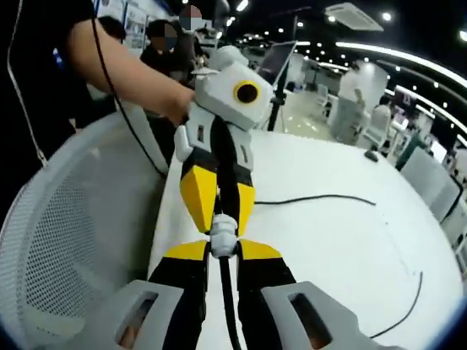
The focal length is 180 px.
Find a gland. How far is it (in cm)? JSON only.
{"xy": [224, 230], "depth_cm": 11.2}
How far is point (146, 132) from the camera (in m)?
0.362
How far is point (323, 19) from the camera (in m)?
3.114
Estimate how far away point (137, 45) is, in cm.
255.0
